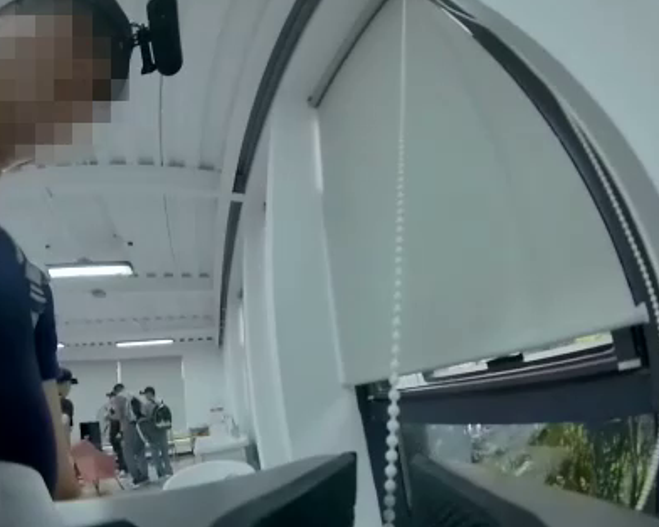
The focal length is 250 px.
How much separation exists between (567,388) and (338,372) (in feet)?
2.061

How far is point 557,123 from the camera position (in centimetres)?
29.7

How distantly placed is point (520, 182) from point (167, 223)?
2.903 metres

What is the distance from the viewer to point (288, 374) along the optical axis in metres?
0.694

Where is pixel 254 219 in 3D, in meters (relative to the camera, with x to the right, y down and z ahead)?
(-0.566, -0.338, 1.997)

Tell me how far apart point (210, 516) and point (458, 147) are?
61.3cm

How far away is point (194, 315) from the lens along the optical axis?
182.77 inches

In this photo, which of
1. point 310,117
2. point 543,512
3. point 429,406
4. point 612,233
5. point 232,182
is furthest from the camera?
point 232,182

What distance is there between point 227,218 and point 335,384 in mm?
2009

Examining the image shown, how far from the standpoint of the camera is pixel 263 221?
198.1cm

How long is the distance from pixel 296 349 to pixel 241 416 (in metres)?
2.427

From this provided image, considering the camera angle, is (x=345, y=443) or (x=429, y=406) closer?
(x=429, y=406)

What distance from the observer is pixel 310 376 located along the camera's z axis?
28.08 inches

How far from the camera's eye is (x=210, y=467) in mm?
1524

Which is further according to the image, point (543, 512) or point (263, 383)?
point (263, 383)

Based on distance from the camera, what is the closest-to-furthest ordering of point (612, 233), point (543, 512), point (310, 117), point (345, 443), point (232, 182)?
point (543, 512) → point (612, 233) → point (345, 443) → point (310, 117) → point (232, 182)

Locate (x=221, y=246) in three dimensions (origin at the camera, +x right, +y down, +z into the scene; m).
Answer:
(-1.126, -0.201, 2.696)

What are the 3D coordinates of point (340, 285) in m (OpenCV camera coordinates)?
(0.035, 0.071, 0.843)

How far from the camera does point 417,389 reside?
1.815ft

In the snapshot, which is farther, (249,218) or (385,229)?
(249,218)

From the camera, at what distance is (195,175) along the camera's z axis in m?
2.023

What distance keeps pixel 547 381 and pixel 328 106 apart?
4.431ft

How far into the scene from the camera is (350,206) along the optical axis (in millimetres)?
855
